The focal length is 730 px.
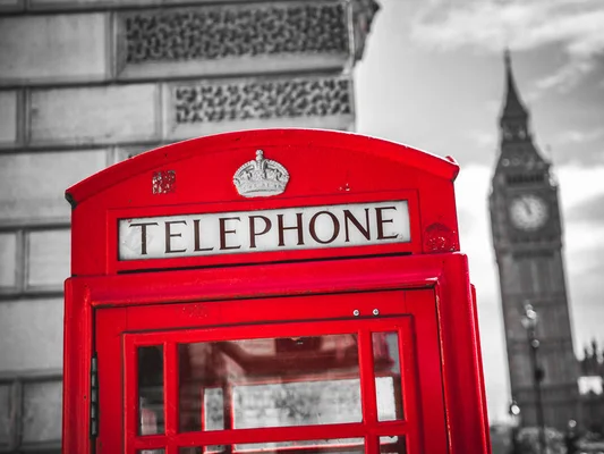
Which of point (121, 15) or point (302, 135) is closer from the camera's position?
point (302, 135)

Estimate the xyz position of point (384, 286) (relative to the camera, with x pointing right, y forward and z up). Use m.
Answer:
(0.23, 2.03, -0.17)

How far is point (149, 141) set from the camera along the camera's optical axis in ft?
12.5

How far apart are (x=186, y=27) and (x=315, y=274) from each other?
2345 mm

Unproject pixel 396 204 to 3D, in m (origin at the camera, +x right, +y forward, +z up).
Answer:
(0.27, 2.12, 0.06)

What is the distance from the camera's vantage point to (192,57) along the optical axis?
12.9ft

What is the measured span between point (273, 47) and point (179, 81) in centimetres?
53

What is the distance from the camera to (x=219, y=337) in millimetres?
2052

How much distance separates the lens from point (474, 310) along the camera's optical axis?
2091mm

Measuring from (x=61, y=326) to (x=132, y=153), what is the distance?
938mm

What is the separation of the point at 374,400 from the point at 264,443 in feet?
1.38

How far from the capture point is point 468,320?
203cm

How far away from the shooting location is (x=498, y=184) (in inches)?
2662

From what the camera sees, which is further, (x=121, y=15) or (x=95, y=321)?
(x=121, y=15)

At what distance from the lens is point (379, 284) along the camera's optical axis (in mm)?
2028

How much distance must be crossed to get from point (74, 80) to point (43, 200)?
661mm

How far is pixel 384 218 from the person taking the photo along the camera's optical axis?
2104 millimetres

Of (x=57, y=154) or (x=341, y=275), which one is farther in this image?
(x=57, y=154)

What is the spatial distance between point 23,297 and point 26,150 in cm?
77

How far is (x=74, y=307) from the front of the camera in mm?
2086

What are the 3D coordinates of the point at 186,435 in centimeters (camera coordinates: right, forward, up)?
(-32, 201, -57)
